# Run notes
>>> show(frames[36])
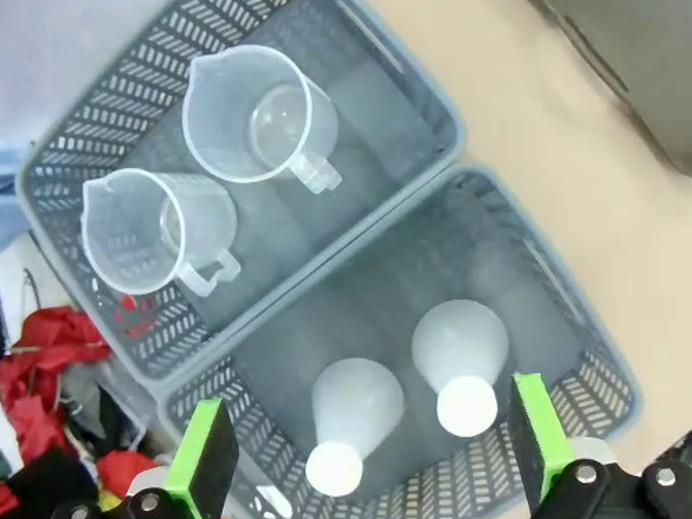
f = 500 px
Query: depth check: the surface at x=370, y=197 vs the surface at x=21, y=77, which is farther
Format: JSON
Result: {"answer": "surface at x=21, y=77"}
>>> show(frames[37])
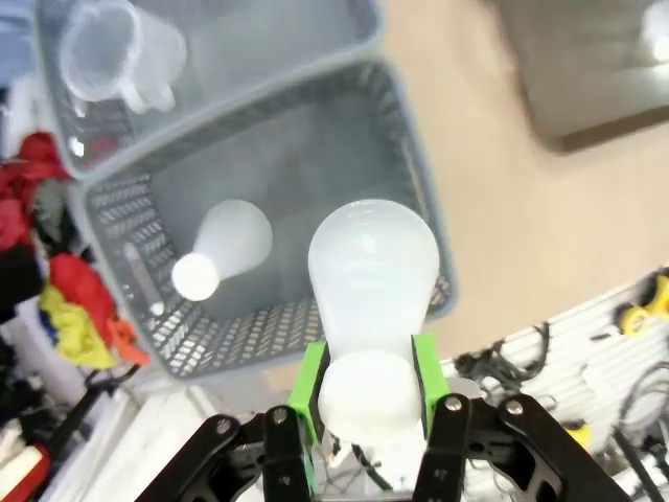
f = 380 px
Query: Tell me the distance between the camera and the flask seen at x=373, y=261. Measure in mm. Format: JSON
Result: {"answer_mm": 186}
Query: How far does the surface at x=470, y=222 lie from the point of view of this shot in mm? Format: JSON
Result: {"answer_mm": 421}
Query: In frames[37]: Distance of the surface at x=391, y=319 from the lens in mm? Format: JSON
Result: {"answer_mm": 155}
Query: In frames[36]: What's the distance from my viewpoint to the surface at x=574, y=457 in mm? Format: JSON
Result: {"answer_mm": 96}
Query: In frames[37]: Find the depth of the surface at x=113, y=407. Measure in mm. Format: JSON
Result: {"answer_mm": 1543}
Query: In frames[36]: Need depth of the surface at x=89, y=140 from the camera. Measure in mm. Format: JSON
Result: {"answer_mm": 400}
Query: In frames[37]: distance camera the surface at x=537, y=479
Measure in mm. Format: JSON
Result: {"answer_mm": 75}
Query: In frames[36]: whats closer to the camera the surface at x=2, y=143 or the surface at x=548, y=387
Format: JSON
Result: {"answer": "surface at x=548, y=387"}
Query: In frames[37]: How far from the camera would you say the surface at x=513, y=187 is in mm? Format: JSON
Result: {"answer_mm": 404}
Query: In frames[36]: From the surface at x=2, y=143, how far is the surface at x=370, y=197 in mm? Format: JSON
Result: {"answer_mm": 1256}
